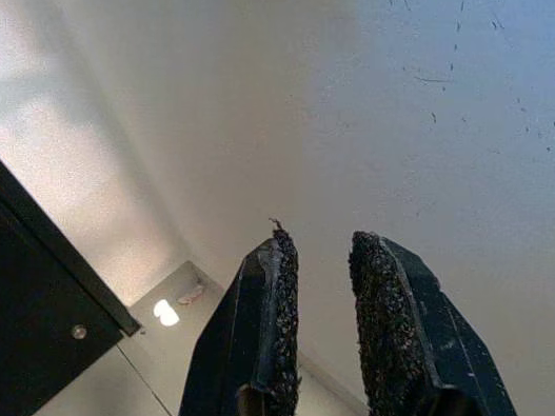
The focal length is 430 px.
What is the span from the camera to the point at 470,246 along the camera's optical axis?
0.931ft

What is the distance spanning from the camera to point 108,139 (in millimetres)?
751

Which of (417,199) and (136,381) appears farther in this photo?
(136,381)

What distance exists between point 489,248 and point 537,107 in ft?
0.342

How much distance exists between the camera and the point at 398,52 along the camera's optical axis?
0.238 meters

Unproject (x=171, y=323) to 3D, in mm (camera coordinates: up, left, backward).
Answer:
(-293, 271, -1081)

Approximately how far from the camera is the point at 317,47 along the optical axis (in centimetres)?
28.0

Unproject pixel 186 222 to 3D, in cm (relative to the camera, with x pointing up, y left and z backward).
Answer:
(-2.4, 15.6, -72.9)

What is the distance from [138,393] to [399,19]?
989mm

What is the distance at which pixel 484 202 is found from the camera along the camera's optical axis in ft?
0.839

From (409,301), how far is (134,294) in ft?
3.239

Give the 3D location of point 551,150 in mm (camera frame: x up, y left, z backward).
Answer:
(29, -137, -208)

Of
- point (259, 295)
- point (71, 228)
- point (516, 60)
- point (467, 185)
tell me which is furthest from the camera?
point (71, 228)

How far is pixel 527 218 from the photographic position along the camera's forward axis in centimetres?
24.1

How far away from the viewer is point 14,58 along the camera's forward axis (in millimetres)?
623

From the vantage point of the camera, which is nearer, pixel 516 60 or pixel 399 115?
pixel 516 60

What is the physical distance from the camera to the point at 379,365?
0.084m

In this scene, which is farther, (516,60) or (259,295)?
(516,60)

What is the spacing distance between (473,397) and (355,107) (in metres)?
0.244

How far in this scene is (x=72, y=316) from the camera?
921mm

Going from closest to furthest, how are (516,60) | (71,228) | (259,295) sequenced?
(259,295) < (516,60) < (71,228)

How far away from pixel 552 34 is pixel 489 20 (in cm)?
2.8

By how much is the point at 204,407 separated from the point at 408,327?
3.8 cm
